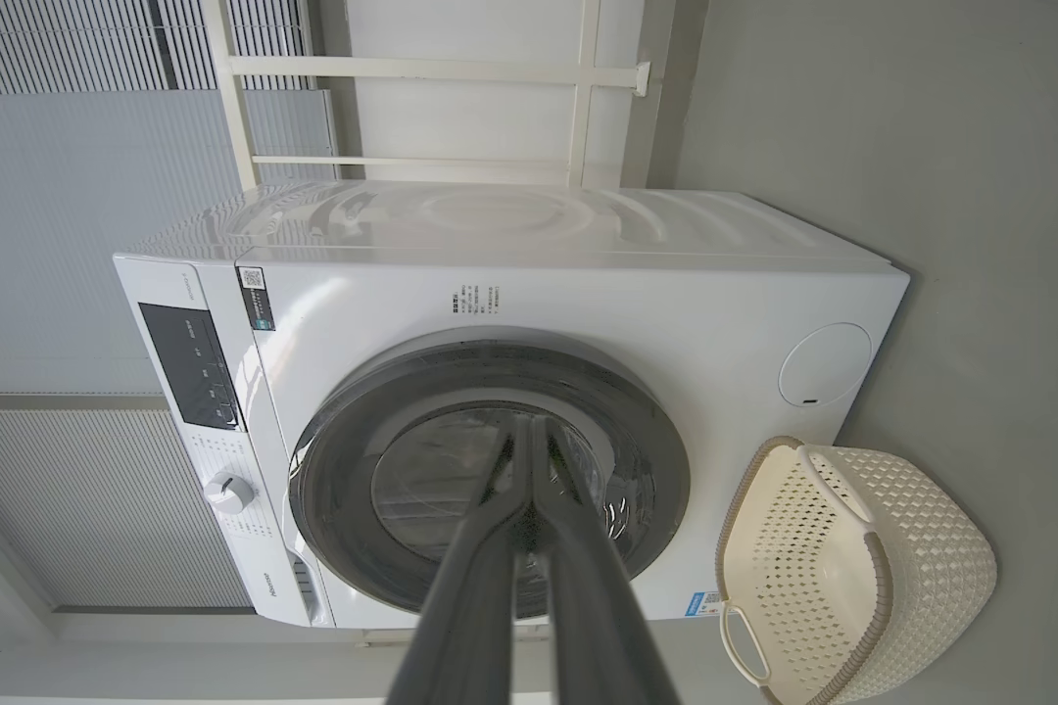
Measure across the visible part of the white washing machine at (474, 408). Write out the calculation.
True size ≈ 73.4 cm
Edges: (170, 399), (843, 419)
Size in pixels = √((843 − 170)² + (419 − 399)²) = 673 px
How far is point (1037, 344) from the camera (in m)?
0.355
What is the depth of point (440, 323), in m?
0.462
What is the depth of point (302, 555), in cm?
59.6
